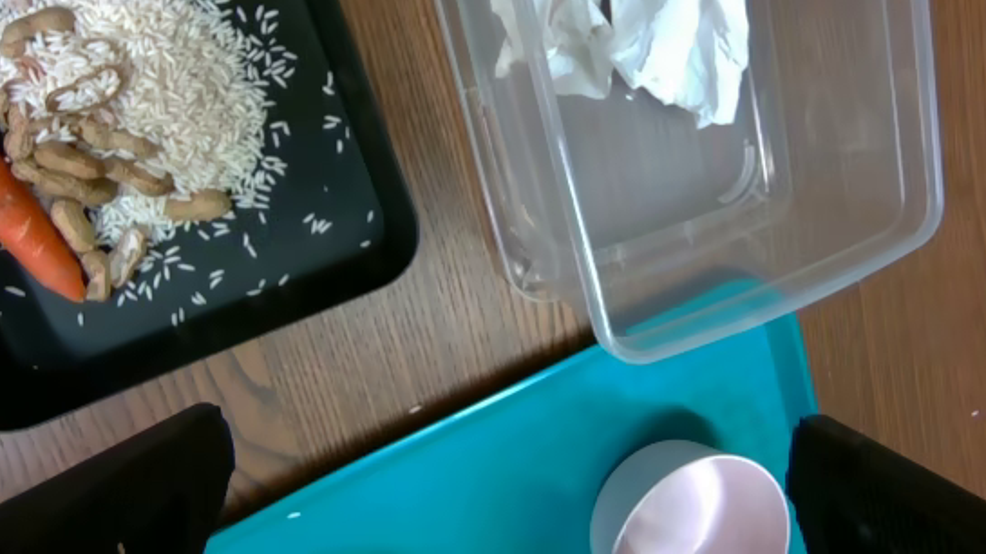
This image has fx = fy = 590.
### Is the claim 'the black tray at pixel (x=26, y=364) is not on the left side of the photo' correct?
no

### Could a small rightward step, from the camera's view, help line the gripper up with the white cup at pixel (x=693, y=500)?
yes

